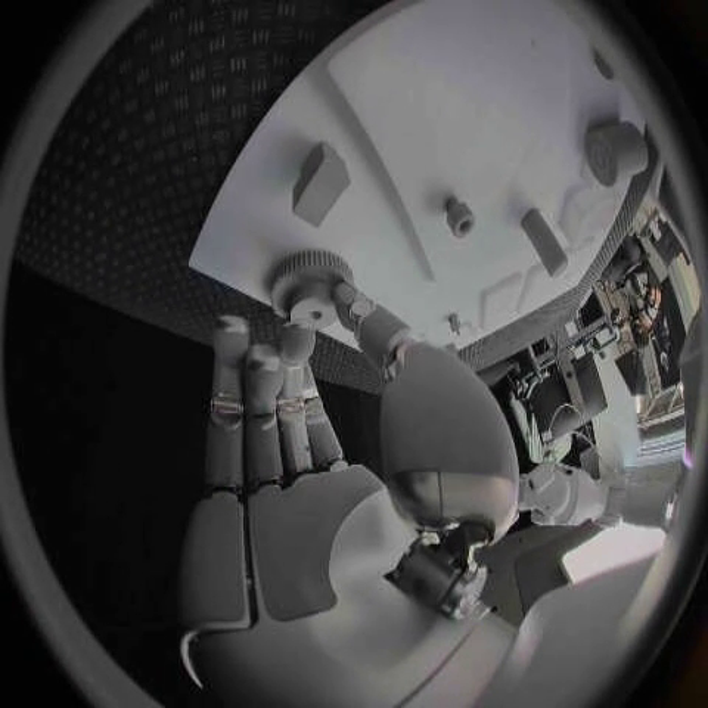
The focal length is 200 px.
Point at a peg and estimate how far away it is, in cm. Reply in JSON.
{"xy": [460, 217], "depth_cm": 7.7}
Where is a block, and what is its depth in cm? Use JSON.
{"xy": [319, 180], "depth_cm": 5.9}
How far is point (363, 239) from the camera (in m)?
0.116
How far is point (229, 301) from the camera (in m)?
0.138
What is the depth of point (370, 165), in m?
0.079
